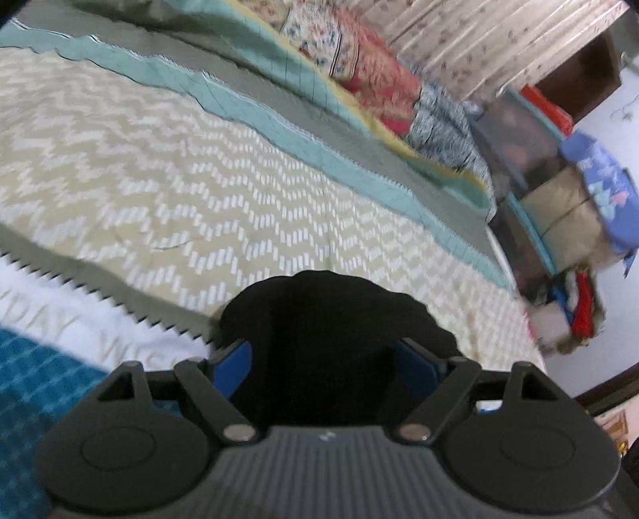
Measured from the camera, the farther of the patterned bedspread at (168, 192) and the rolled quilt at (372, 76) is the rolled quilt.
